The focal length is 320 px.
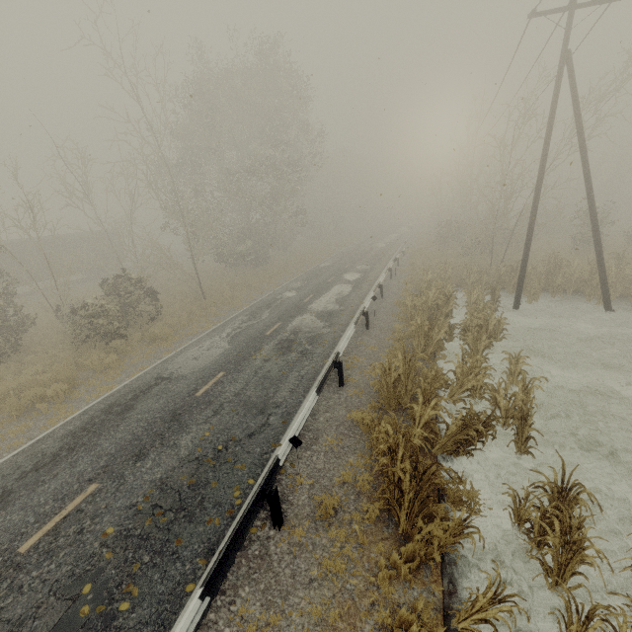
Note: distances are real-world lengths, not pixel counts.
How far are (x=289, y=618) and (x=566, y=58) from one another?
19.6 meters

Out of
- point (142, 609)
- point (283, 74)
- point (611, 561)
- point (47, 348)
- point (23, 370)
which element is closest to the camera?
point (142, 609)

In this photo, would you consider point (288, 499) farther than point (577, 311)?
No

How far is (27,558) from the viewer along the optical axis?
5668 millimetres

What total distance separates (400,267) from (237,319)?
16.1m

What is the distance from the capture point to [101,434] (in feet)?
29.1

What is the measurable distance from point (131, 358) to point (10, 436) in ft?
16.8

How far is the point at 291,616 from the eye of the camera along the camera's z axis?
4.72m

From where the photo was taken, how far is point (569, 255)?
24.8 m

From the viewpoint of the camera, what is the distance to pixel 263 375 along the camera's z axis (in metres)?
11.2

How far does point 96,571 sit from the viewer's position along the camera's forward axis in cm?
537

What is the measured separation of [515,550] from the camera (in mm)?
5832

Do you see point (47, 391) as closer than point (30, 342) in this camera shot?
Yes

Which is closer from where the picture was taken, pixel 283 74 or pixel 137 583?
pixel 137 583

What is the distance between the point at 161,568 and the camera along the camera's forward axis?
5.36m

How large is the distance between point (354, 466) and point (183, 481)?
385 centimetres

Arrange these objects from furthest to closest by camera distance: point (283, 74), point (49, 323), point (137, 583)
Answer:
point (283, 74)
point (49, 323)
point (137, 583)

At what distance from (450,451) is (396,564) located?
3.06m

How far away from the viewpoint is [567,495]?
5.41m

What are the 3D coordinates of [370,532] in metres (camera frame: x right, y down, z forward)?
(1.01, 3.98, 5.80)
